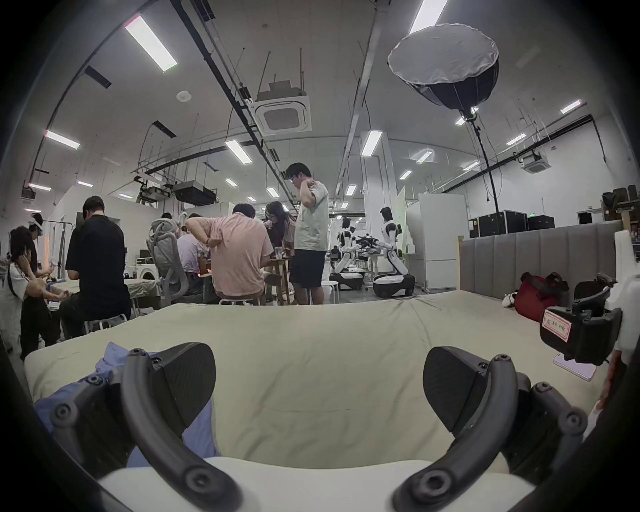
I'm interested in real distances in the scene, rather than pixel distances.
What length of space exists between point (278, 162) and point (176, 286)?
22.919ft

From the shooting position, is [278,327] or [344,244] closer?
[278,327]

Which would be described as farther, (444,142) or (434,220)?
(444,142)

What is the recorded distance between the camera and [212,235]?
4.285 feet

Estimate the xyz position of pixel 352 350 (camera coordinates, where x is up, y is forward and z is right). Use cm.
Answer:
(-27.9, 51.6, 9.5)

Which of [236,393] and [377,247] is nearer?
[236,393]

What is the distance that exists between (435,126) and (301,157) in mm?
5103

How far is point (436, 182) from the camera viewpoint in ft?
22.72

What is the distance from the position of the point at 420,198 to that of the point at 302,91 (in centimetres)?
274.4

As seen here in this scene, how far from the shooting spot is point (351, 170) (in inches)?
268.12

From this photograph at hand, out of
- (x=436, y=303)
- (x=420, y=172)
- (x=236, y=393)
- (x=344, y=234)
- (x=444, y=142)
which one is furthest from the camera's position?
(x=420, y=172)

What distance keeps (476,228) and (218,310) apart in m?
5.21

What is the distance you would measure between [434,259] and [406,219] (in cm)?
125.2

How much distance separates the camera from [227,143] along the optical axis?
3.44 metres

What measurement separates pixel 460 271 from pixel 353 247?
2804mm

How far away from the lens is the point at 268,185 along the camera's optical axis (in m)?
7.51

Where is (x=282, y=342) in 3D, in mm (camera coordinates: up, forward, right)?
(-286, 582, -125)

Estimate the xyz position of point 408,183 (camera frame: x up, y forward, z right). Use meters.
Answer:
(2.974, 6.837, 3.571)

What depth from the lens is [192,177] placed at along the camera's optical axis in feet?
19.32

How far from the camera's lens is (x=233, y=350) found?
0.51 metres

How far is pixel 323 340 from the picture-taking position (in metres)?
0.59

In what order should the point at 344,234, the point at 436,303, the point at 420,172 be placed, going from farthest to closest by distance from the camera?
the point at 420,172 → the point at 344,234 → the point at 436,303

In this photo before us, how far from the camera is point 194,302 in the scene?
1479 mm
